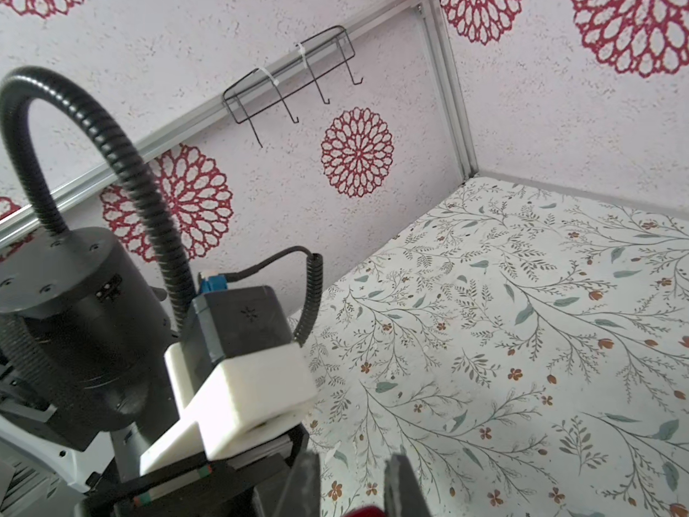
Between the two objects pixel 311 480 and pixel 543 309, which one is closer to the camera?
pixel 311 480

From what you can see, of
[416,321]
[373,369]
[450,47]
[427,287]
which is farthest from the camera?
[450,47]

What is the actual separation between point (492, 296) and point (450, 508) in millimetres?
282

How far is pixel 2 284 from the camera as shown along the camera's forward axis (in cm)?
16.9

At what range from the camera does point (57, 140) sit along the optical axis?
0.57 meters

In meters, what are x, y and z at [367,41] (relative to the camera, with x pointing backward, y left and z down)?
(-0.710, -0.044, -0.387)

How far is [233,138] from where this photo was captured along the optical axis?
66.6 cm

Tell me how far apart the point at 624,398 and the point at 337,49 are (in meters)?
0.65

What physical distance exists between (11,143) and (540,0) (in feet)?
2.20

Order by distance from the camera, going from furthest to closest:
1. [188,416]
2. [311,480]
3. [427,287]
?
[427,287] > [188,416] > [311,480]

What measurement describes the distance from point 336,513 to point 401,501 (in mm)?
14

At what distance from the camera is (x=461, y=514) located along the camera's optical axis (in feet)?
1.17

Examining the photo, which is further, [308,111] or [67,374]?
[308,111]

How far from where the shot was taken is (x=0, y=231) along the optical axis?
0.56 meters

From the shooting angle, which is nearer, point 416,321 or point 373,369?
point 373,369

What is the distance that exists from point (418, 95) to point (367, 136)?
0.476ft

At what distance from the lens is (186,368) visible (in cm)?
13.5

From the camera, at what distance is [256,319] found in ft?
0.42

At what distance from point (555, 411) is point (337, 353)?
31.7 centimetres

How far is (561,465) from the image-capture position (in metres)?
0.35

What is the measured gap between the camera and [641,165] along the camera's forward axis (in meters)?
0.55

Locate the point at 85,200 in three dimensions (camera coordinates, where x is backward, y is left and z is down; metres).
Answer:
(-0.604, 0.414, -0.087)

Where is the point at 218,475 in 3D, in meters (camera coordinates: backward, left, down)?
(-0.159, 0.054, 0.087)
